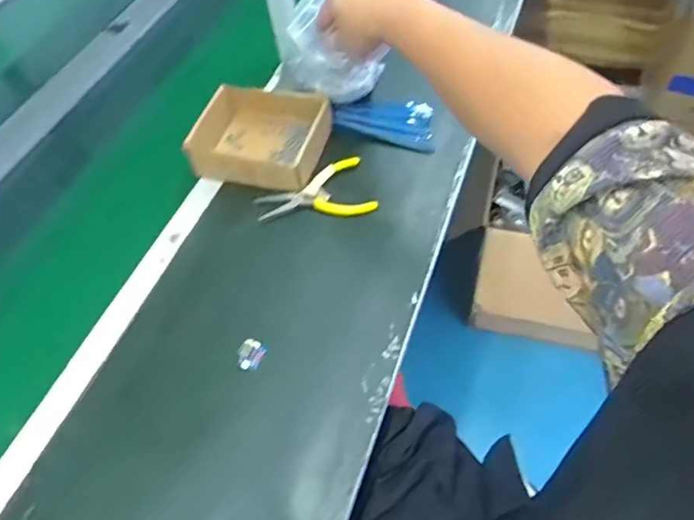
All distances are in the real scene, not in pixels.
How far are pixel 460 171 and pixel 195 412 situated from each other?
439 millimetres

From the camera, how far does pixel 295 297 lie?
593 millimetres

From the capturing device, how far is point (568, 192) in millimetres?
335

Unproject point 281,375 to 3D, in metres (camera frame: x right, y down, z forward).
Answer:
(-0.068, 0.121, 0.546)

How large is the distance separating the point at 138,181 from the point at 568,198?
67.6cm

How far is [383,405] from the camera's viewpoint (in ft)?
1.71

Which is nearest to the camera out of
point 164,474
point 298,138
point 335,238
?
point 164,474

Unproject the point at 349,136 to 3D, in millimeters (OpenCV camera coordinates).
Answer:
(4, -179, 749)

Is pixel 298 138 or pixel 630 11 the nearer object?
pixel 298 138

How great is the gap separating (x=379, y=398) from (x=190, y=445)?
0.19 m

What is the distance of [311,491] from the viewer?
1.583 feet

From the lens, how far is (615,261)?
30.5cm

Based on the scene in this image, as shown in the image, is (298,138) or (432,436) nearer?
(432,436)

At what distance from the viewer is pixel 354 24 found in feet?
1.82

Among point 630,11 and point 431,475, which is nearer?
point 431,475

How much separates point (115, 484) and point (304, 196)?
38.9 cm

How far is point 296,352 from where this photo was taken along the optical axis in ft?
1.84

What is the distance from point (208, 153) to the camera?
687 millimetres

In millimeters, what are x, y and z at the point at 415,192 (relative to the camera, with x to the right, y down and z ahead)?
(92, -90, 691)

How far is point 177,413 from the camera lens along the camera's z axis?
19.71 inches

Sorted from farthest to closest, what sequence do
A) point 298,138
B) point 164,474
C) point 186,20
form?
point 186,20 → point 298,138 → point 164,474

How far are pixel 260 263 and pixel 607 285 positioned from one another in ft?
1.31

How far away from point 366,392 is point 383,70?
537mm
